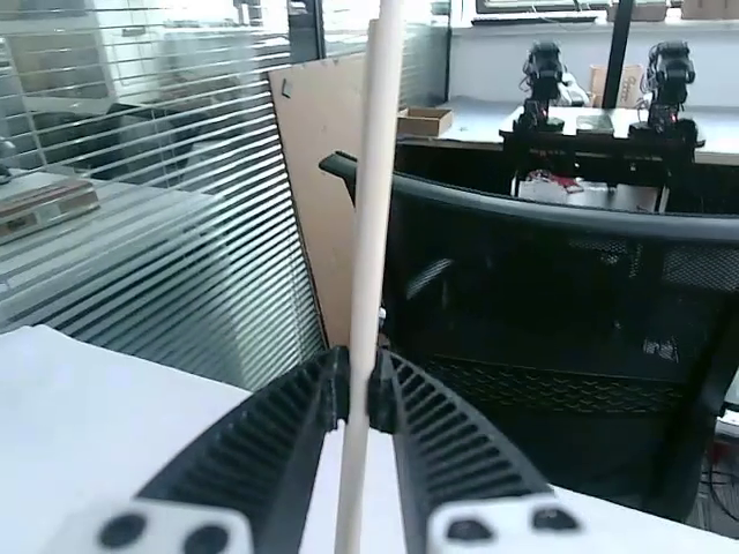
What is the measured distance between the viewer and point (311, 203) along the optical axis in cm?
113.5

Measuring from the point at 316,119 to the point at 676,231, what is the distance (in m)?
0.867

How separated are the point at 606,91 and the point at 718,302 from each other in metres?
0.862

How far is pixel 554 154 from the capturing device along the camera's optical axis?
112.9 cm

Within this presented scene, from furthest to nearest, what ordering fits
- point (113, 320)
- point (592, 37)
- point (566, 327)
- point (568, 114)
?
point (592, 37) > point (568, 114) > point (113, 320) > point (566, 327)

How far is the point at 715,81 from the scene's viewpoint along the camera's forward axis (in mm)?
1509

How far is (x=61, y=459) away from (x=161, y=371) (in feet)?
0.424

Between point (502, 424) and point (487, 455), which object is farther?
point (502, 424)

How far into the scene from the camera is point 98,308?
31.98 inches

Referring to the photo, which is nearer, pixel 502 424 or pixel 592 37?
pixel 502 424

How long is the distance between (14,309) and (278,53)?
0.702 m

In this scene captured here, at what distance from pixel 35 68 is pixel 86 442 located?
51.7 cm

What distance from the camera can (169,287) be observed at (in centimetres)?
92.7

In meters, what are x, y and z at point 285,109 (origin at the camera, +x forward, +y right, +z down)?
(1.052, -0.195, -0.340)

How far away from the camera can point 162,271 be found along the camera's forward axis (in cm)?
91.1

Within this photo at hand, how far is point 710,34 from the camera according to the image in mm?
1465

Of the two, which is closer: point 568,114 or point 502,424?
point 502,424

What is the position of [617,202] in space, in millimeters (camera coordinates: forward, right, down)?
(1142, 512, -164)

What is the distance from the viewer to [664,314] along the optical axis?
0.539m

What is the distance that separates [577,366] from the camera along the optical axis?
0.631 meters

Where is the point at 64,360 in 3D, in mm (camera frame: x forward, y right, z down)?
(585, -357, 93)

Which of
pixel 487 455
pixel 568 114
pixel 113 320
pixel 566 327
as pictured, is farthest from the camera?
pixel 568 114

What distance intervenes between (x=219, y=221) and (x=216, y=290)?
0.448 feet
